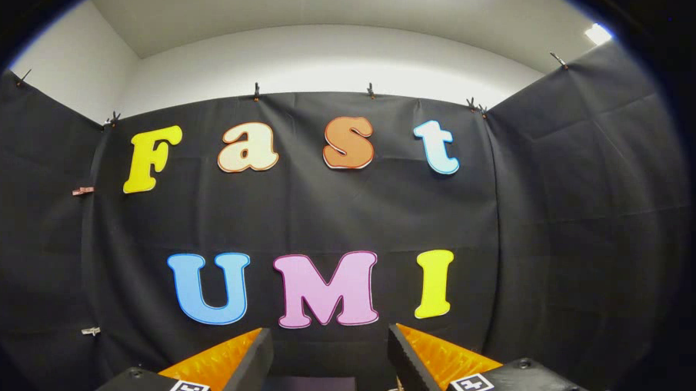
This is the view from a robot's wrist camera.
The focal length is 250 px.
Is the point at (444, 329) nearer the camera than the point at (358, 74), or is it the reverse? -> the point at (444, 329)
what is distance of the point at (264, 245) to the camera -> roughly 81 cm
what is distance of the point at (293, 326) to the camera -> roughly 74 cm
distance the point at (444, 329) and the point at (293, 326) -> roughly 59 cm
please estimate depth for the point at (367, 368) -> roughly 72 cm
